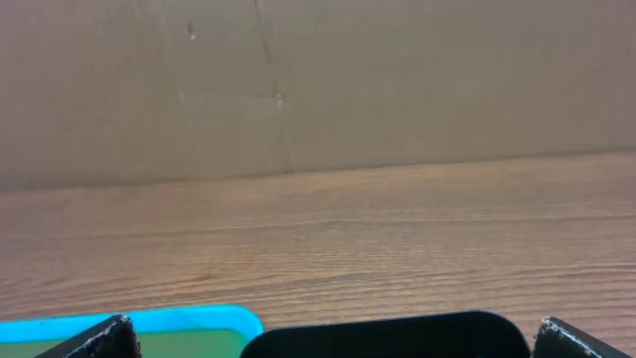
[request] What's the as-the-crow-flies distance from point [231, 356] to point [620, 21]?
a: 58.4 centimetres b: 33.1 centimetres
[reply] a: 58.4 centimetres
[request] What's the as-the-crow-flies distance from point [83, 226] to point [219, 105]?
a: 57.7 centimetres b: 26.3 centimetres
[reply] b: 26.3 centimetres
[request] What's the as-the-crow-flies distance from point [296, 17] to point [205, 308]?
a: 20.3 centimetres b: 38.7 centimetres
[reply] b: 38.7 centimetres
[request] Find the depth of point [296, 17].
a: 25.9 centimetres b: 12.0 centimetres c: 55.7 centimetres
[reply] c: 55.7 centimetres
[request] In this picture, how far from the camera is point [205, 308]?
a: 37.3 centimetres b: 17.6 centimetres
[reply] a: 37.3 centimetres
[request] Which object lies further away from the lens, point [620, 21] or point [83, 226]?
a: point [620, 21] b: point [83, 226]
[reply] b: point [83, 226]
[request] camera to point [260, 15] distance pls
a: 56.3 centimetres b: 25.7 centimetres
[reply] a: 56.3 centimetres
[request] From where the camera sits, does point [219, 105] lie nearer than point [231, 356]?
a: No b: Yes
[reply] a: No
